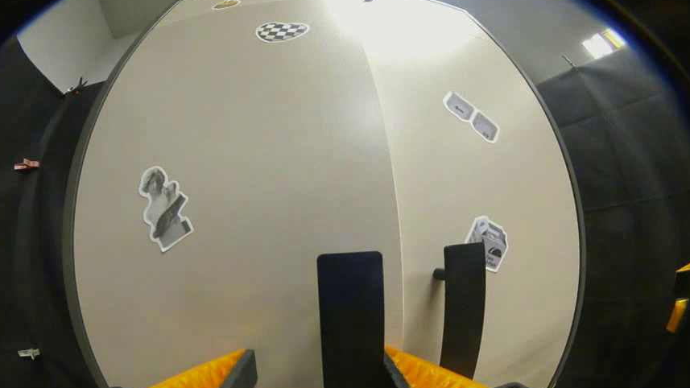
1. Give the depth of the shoe cabinet at column 249, row 202 relative to the camera.
~155 mm
2. For this image, determine the depth of the spot at column 126, row 268.
~128 mm
3. How far would I have to move to get from the shoe cabinet at column 249, row 202 to the spot at column 353, row 169 in a straight line?
~72 mm
4. Tell me the distance from the viewpoint to the spot at column 360, row 284.
~114 mm
5. Hey, which is nearer the camera, the spot at column 263, row 301 or the spot at column 290, row 118?
the spot at column 263, row 301
6. So how far away from us is the spot at column 379, row 211 in this picture?
~165 mm
